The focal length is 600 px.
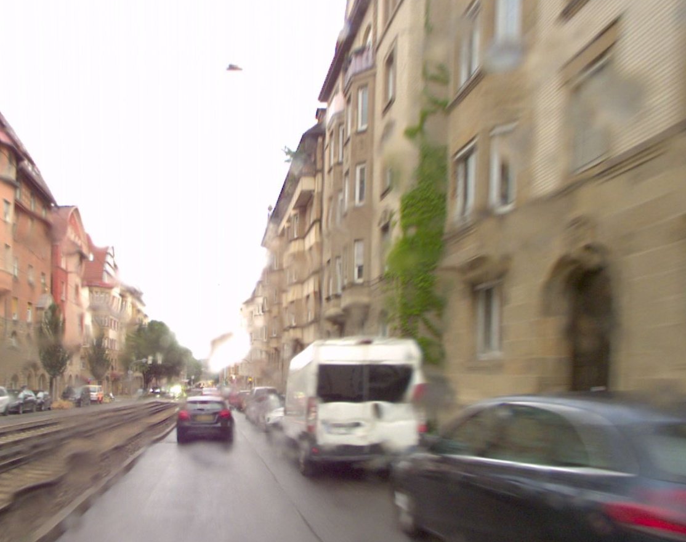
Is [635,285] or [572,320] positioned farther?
[572,320]

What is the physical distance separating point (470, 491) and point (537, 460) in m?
0.77

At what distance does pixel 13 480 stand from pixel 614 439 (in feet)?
30.9

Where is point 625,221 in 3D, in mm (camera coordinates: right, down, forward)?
(4335, -636, 11580)

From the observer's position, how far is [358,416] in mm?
10473

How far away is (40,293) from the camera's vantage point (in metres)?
51.4

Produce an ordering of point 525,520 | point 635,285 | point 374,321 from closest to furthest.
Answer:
1. point 525,520
2. point 635,285
3. point 374,321

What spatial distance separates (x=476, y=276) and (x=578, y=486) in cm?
1252

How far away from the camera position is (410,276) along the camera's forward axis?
22731 mm

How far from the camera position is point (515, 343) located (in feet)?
47.6

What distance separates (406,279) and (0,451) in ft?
48.4

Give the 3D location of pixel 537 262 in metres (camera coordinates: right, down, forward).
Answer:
(3.75, -0.03, 14.02)

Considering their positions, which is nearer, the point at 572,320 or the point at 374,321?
the point at 572,320

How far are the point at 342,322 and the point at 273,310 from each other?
29.9 m

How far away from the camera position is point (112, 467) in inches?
424

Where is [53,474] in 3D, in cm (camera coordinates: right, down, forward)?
(-549, 375, 1008)

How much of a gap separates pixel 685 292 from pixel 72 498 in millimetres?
9115

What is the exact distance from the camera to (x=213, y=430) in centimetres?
1628

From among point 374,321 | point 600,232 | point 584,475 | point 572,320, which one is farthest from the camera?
point 374,321

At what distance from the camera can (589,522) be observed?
11.1 feet

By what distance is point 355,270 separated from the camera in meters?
27.5

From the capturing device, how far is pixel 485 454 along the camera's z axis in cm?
482

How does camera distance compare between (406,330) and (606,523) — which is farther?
(406,330)
